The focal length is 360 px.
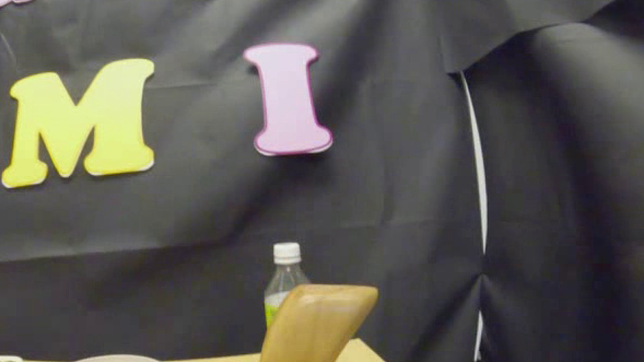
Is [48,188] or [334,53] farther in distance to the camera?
[334,53]

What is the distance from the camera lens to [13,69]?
54.4cm

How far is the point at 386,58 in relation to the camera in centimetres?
82.3

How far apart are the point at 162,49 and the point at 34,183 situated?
0.432 meters

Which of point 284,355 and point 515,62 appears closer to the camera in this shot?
point 284,355

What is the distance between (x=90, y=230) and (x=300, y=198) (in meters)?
0.434

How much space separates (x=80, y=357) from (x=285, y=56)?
867mm

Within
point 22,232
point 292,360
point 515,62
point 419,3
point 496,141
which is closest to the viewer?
point 292,360

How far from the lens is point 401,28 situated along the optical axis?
2.797 feet

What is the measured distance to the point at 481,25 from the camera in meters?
0.688

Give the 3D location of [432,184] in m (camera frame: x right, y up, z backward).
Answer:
(0.251, -0.001, -0.774)

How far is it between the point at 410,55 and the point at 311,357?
895mm

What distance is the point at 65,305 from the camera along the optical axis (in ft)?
1.711

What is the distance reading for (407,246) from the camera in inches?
29.18

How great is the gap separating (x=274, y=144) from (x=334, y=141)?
130 millimetres

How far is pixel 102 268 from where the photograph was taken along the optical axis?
1.862ft

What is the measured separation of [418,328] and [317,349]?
741 mm

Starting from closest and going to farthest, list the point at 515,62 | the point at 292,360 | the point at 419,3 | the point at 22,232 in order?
the point at 292,360
the point at 22,232
the point at 515,62
the point at 419,3

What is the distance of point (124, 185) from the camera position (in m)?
0.617

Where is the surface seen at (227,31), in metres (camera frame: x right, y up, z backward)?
(-0.201, 0.409, -0.738)

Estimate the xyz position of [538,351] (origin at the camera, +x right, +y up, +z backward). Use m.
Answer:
(0.469, -0.360, -0.545)

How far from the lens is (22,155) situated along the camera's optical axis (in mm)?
541
